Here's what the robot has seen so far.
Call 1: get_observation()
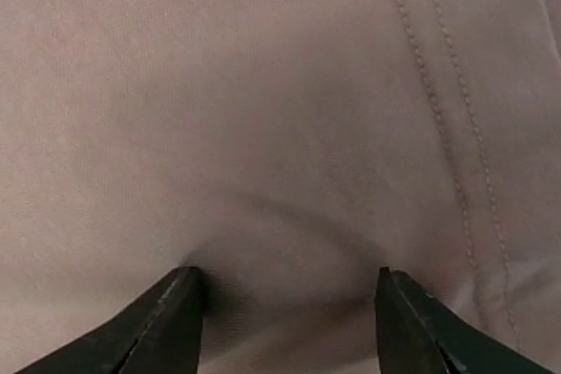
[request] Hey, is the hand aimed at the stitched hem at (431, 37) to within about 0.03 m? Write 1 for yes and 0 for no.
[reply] 0
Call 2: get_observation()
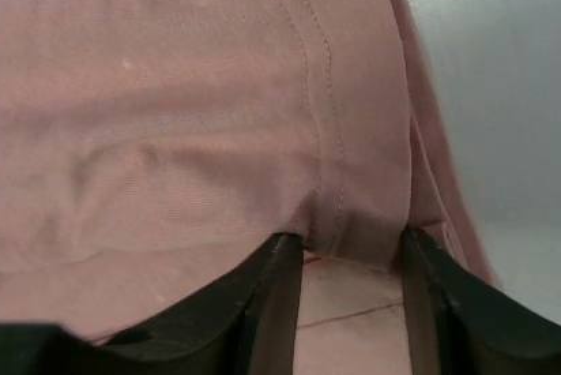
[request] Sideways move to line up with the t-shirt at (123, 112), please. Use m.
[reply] Lining my fingers up with the t-shirt at (123, 112) takes a sideways move of 0.064 m left.
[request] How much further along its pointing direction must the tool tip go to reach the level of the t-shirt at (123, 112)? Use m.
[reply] Along where the gripper points, the separation between its tips and the t-shirt at (123, 112) is 0.027 m.
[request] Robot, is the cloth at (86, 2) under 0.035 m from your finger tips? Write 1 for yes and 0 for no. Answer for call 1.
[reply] 0
